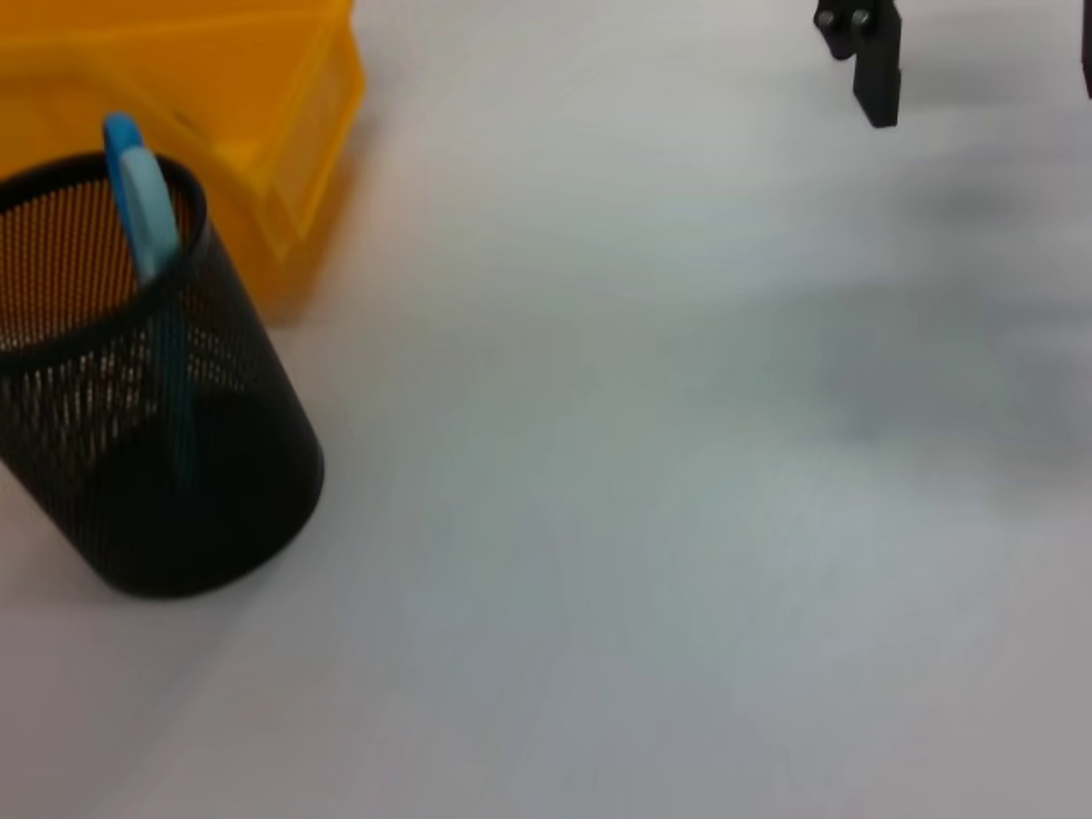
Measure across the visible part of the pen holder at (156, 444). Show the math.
True span ≈ 12.8 cm
Opposite edges: (31, 171), (221, 584)
Span in pixels = √((221 − 31)² + (584 − 171)²) = 455 px
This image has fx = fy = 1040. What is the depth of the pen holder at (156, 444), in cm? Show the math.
Depth = focal length × true span ÷ span in pixels = 1040 × 12.8 ÷ 455 = 29.3 cm
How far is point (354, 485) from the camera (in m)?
0.330
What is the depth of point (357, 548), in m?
0.313
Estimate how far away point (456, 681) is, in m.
0.277
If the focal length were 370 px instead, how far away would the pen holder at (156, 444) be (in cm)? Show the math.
Depth = focal length × true span ÷ span in pixels = 370 × 12.8 ÷ 455 = 10.4 cm
